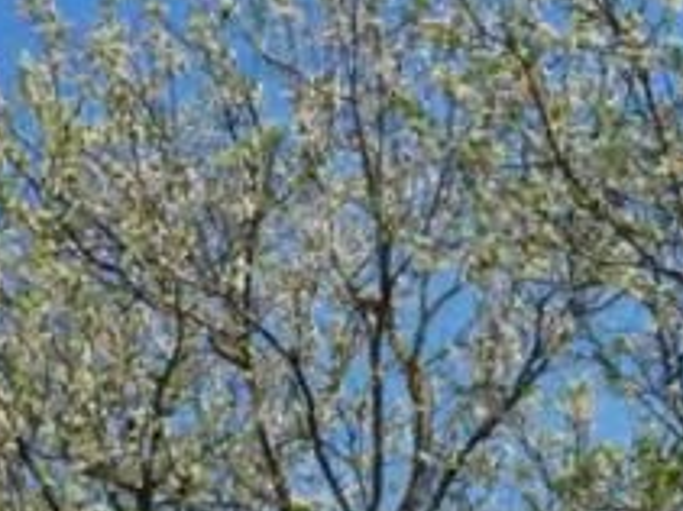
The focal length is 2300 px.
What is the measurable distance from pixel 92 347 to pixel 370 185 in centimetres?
198

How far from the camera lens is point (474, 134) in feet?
29.4

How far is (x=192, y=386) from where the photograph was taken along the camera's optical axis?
12.5 m

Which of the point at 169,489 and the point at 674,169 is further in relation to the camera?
the point at 169,489

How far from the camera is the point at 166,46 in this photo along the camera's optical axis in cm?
1309

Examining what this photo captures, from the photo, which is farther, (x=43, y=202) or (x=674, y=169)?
(x=43, y=202)

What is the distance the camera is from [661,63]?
8702mm

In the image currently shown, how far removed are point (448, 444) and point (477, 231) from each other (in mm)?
3048

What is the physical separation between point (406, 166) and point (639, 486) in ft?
15.1

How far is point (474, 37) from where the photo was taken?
933cm

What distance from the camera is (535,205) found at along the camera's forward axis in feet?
28.5

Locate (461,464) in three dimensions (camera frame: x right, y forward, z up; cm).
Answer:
(60, 1153, -105)

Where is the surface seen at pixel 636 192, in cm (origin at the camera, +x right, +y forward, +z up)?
(110, 858, 24)

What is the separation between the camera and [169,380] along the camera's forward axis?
11703 millimetres

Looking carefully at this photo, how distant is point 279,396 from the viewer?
1262 cm

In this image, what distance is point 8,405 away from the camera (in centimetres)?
1099

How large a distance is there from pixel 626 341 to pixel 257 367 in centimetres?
360

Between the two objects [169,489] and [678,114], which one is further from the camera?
[169,489]

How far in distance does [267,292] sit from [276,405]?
0.63 meters

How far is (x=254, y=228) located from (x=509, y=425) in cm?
174

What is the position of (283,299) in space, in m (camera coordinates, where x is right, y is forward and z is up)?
(-0.32, 12.60, -0.24)
